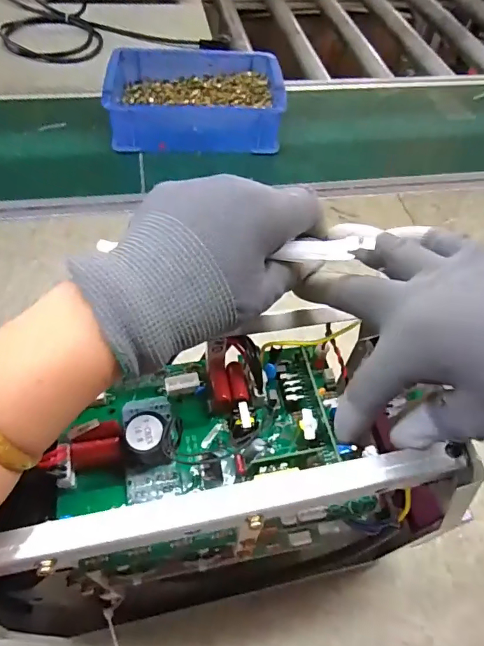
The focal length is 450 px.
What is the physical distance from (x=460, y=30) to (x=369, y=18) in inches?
11.36

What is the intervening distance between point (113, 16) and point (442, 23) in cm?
84.9

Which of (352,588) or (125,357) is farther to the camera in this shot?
(352,588)

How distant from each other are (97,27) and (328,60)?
68.3 centimetres

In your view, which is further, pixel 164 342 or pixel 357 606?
pixel 357 606

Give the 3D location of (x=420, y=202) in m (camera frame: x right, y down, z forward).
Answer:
(0.288, -0.195, 0.726)

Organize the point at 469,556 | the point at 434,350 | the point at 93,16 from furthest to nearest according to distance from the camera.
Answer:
the point at 93,16
the point at 469,556
the point at 434,350

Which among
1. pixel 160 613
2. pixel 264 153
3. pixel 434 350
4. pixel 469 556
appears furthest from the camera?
pixel 264 153

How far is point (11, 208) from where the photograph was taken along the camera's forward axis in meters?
0.689

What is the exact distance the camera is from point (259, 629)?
0.383 metres

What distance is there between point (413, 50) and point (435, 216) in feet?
2.103

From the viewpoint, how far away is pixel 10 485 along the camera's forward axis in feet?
0.645

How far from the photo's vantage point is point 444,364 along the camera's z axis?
18.7 centimetres

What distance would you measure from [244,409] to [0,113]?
766 millimetres

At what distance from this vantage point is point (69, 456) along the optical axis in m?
0.251

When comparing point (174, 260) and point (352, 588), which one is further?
point (352, 588)

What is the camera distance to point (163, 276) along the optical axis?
0.652 feet

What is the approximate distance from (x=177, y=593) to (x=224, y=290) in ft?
1.016

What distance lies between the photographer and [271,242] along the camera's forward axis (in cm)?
21.9

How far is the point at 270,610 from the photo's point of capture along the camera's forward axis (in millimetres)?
391

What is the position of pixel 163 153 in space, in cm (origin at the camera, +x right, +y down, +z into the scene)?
(-13.2, -28.8, 76.3)

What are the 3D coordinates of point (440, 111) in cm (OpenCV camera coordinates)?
(38.2, -40.7, 86.7)

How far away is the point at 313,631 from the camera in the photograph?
1.267 feet
